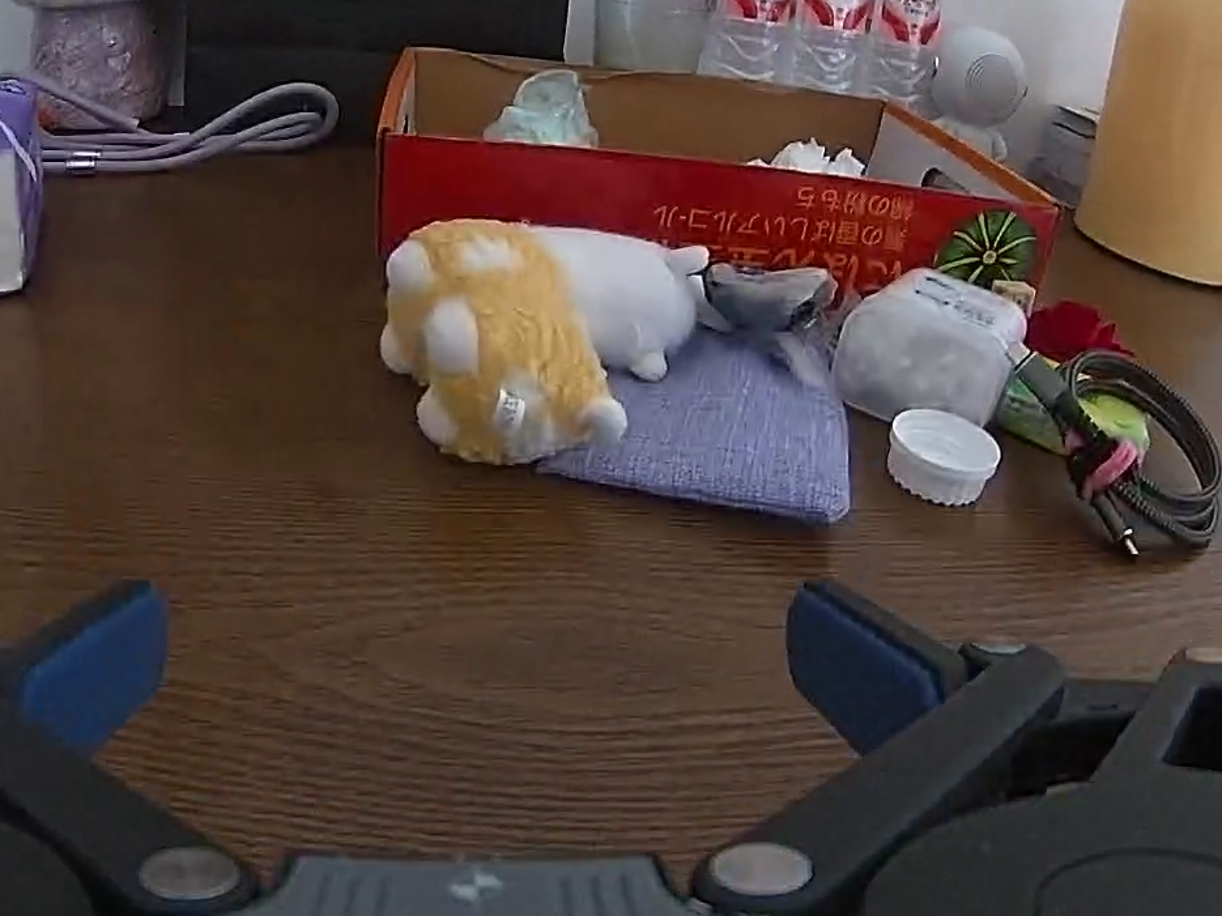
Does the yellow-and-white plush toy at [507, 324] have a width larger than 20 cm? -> Nope
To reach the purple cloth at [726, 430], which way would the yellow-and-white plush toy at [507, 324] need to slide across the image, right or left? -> Right
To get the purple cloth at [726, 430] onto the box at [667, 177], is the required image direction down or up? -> Up
